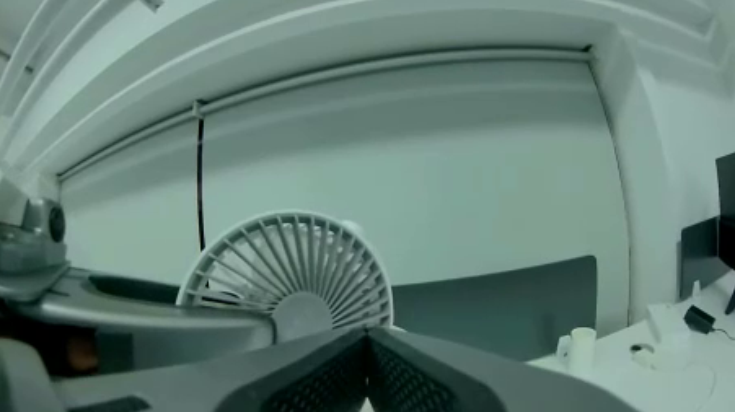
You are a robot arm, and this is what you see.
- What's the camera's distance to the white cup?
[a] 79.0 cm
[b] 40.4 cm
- [b]
